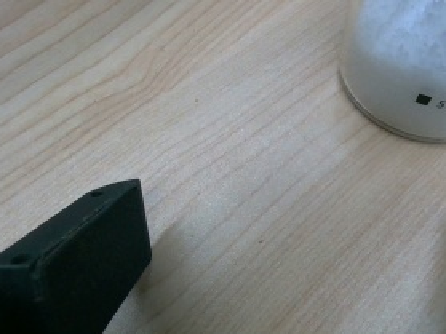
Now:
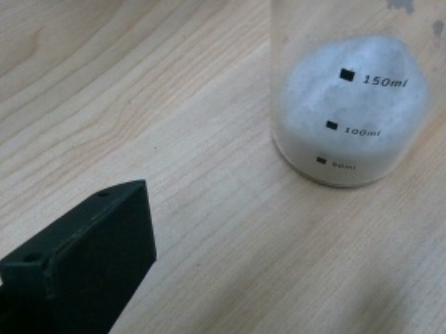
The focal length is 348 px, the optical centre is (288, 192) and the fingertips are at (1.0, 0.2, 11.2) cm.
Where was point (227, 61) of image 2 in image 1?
[278, 2]
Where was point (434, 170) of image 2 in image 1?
out of view
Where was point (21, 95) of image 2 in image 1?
[32, 44]
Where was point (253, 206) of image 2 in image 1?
[325, 168]
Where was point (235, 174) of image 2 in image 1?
[299, 130]
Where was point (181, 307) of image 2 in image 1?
[241, 294]
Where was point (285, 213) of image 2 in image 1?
[367, 175]
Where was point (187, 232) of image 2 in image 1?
[244, 200]
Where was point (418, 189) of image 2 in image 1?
out of view
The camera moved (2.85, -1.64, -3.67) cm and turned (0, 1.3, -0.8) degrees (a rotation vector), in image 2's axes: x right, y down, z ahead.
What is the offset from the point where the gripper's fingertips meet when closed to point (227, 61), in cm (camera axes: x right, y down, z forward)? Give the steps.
In image 1: (278, 2)
Lens distortion: small
With the camera's turn undone = (278, 2) rotated by (0, -1.3, 0.8) degrees = (273, 2)
Disparity in y = 2 - 61 = -59 px
Pixels from centre = 2 - 192 = -190 px
Depth = (focal length * move down - pixels from centre * move ahead) / disparity = (348 * (-1.64) - (-190) * (-3.67)) / (-59) = (-570.72 - 697.3) / (-59) = -1268.02 / (-59) = 21.5 cm
Right of the camera = (x - centre x) * depth / focal length = (227 - 288) * 21.5 / 348 = -3.8 cm
Down from the camera = (y - centre y) * depth / focal length = (61 - 192) * 21.5 / 348 = -8.1 cm
From the fingertips = (right, down, depth) - fingertips = (-3.8, -8.1, 21.5) - (1.0, 0.2, 11.2) = (-4.8, -8.3, 10.3) cm
Between the fingers? no
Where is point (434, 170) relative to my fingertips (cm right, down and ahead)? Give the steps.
In image 1: out of view, so can't triangulate
Depth ~ 18.0 cm
Right of the camera = (x - centre x) * depth / focal length = (434 - 288) * 18.0 / 348 = 7.6 cm
Down from the camera = (y - centre y) * depth / focal length = (170 - 192) * 18.0 / 348 = -1.1 cm
From the fingertips = (right, down, depth) - fingertips = (7.6, -1.1, 18.0) - (1.0, 0.2, 11.2) = (6.6, -1.3, 6.8) cm
Between the fingers? no
